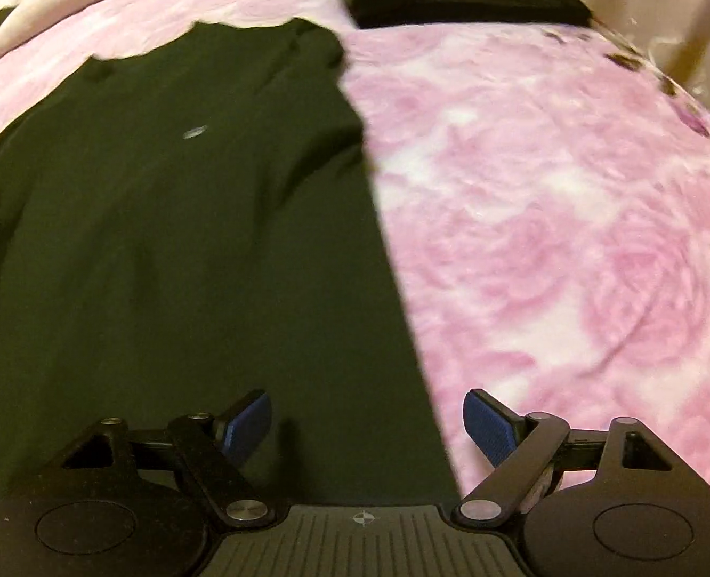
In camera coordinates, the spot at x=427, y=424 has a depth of 18.5 cm.
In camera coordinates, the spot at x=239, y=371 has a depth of 19.9 cm.
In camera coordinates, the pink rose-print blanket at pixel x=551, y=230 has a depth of 23.9 cm.
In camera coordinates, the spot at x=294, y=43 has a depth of 32.6 cm.
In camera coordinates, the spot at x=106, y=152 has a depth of 27.4 cm.
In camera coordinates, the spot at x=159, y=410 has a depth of 18.8 cm.
